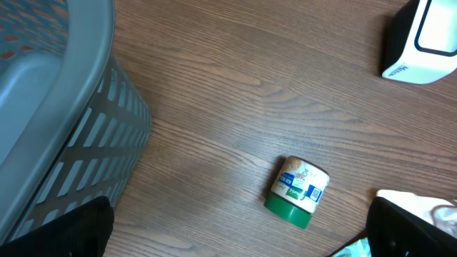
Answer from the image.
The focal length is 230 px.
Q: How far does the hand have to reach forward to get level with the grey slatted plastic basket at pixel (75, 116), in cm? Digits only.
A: 2.0
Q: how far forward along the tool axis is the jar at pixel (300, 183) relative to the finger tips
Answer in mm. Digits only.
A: 175
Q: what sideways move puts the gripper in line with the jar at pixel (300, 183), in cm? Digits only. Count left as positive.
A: -9.6
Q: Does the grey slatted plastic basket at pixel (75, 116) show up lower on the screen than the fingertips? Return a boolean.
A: false
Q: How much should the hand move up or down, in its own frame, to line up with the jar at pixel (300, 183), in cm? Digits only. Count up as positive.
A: -12.8
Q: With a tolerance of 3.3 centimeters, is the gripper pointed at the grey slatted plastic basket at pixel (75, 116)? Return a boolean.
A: false
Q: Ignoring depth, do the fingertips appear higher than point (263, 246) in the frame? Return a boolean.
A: true
